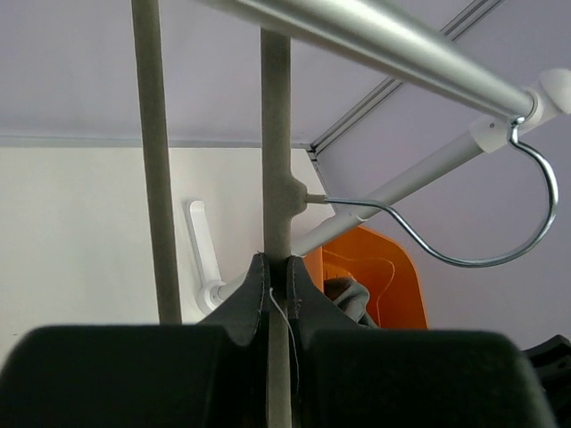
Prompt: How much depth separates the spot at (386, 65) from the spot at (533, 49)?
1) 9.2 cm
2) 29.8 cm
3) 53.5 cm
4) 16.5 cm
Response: 3

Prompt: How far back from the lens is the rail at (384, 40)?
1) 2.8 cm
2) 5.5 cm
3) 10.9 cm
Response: 3

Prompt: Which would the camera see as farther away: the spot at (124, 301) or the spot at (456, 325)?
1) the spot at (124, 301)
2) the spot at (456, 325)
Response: 2

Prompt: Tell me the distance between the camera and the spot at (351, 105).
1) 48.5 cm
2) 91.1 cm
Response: 2

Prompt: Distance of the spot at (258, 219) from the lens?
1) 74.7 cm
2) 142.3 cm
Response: 1

